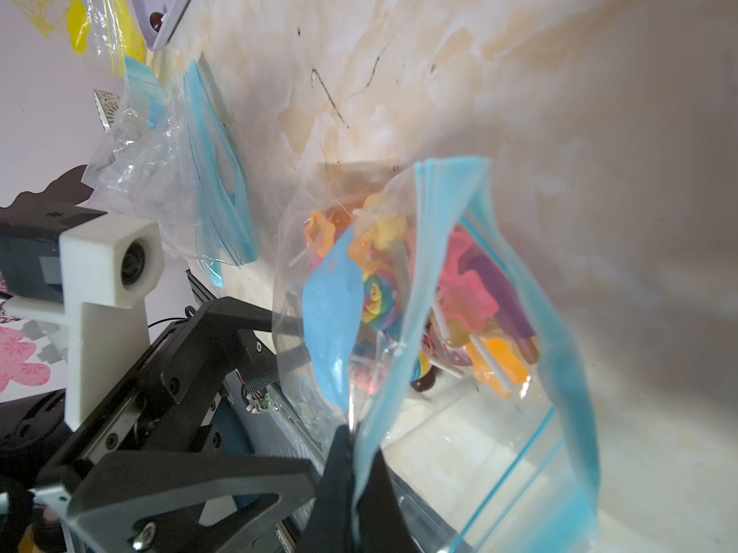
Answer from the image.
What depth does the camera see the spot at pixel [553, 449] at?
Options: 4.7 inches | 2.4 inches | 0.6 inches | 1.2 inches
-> 4.7 inches
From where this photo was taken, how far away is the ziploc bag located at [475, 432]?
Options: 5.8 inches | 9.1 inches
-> 5.8 inches
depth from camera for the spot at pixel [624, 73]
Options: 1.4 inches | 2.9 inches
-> 2.9 inches
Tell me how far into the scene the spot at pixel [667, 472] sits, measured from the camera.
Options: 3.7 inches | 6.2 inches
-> 3.7 inches
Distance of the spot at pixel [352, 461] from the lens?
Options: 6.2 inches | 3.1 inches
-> 3.1 inches
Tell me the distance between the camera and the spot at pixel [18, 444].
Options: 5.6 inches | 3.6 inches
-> 5.6 inches
